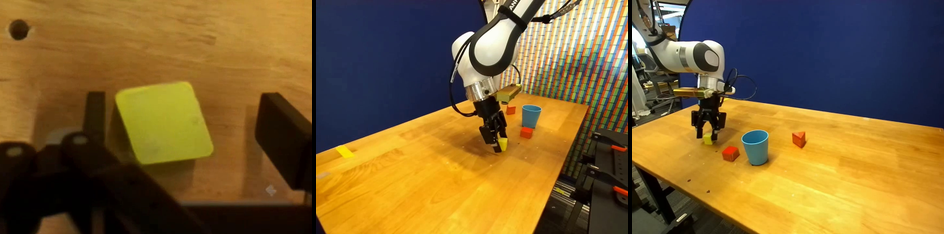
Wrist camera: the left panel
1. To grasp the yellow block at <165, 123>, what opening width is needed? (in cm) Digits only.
3.6
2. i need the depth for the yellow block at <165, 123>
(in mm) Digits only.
183
